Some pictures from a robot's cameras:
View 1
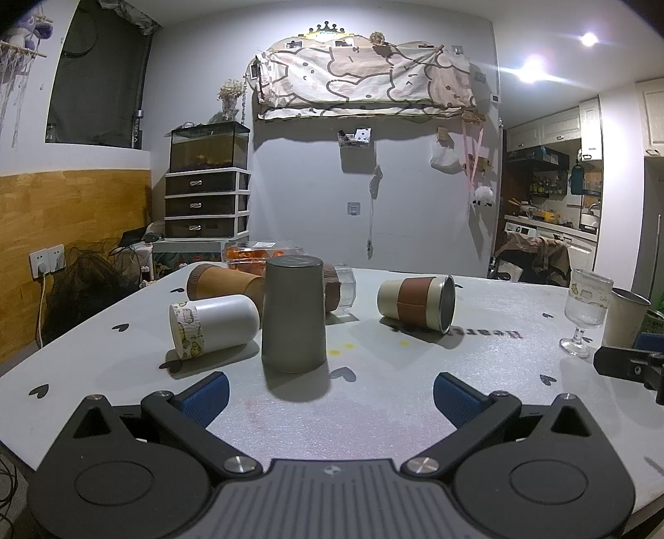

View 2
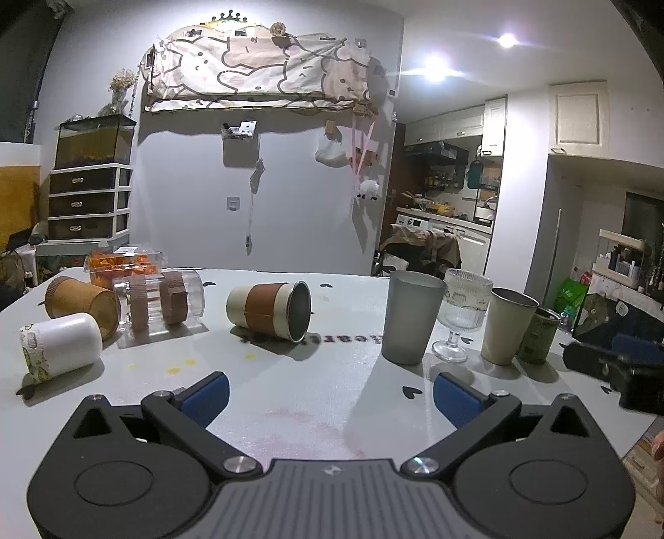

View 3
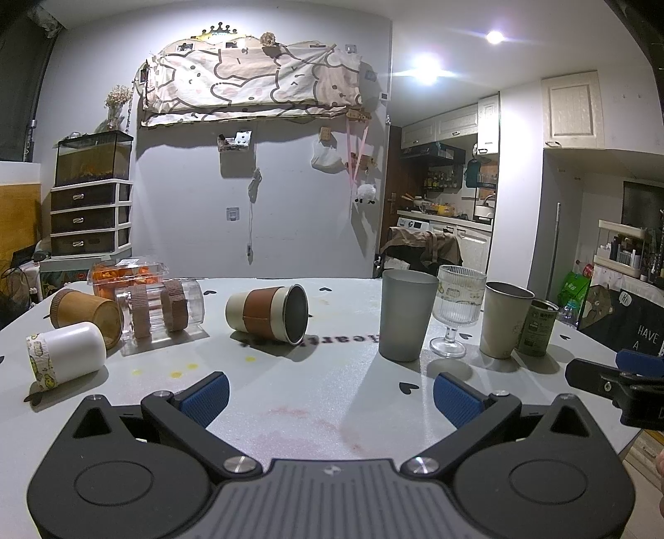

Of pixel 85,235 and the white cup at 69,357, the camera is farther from pixel 85,235.
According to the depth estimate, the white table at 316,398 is 314mm from the camera.
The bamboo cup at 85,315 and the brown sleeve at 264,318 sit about 251mm from each other.
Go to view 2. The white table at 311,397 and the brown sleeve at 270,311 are 128mm apart.
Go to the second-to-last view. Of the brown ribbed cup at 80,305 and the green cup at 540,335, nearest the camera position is the brown ribbed cup.
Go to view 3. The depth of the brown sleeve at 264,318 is 399mm.
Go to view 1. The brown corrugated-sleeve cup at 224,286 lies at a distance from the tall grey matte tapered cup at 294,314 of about 151mm.
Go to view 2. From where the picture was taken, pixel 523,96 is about 1457mm away.
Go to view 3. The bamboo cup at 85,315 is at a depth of 311mm.
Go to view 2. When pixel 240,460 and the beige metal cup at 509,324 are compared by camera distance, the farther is the beige metal cup at 509,324.
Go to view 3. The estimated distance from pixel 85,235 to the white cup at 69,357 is 963mm.
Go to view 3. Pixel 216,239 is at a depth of 1251mm.
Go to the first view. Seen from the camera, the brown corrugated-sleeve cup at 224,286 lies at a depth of 408mm.
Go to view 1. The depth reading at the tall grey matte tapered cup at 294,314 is 308mm.
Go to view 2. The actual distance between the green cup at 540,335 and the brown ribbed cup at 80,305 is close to 666mm.
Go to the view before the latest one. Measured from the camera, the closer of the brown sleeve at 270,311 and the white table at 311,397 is the white table.
